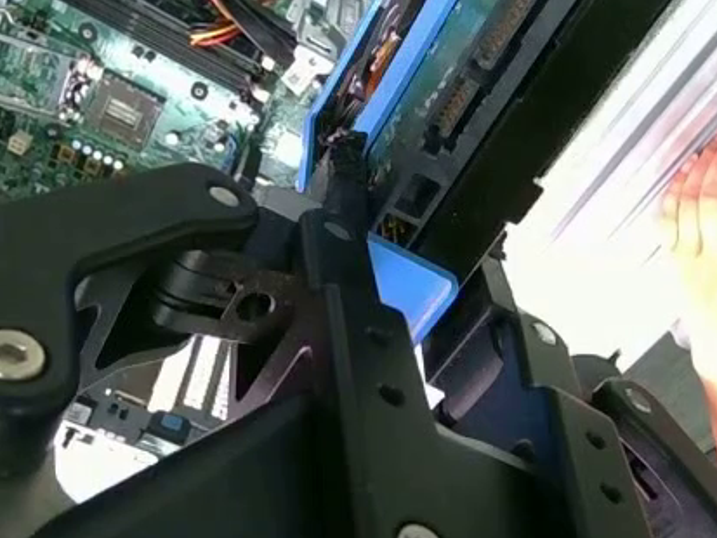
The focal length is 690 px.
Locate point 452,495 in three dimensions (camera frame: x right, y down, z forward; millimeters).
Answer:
(11, 25, 78)

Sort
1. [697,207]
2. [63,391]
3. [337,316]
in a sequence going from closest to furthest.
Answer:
[63,391] < [337,316] < [697,207]

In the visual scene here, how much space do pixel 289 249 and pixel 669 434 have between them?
68 millimetres

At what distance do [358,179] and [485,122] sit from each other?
33mm

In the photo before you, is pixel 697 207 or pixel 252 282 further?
pixel 697 207

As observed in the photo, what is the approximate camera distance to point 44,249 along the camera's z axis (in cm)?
8.0

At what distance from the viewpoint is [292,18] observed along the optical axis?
0.368m

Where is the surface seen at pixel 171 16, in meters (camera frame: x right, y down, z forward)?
(-0.106, -0.143, 0.388)

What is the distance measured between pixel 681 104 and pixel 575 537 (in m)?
0.455

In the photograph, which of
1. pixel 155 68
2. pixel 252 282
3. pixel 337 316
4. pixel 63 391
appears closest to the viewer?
pixel 63 391

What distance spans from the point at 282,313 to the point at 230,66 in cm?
34.5

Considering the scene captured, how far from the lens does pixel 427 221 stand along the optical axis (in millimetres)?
128

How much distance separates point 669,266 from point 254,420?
48.9cm

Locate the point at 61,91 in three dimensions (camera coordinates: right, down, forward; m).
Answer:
(-0.190, -0.114, 0.436)

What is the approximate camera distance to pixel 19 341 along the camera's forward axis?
6.8 centimetres

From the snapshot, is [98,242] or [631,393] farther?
[631,393]

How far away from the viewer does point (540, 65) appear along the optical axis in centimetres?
11.1

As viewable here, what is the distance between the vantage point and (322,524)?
0.229ft

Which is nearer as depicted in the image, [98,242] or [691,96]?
[98,242]

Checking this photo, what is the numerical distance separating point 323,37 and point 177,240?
29.8 centimetres

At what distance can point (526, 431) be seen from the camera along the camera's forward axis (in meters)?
0.101

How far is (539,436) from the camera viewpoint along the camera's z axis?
0.313 feet

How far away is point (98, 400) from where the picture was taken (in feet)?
1.379
